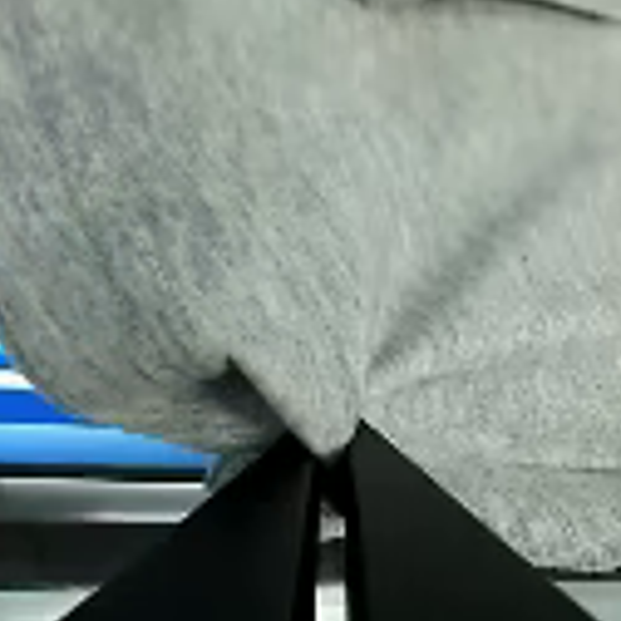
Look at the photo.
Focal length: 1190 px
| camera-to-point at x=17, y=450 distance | 310mm |
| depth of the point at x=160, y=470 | 326mm |
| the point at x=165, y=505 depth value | 329mm |
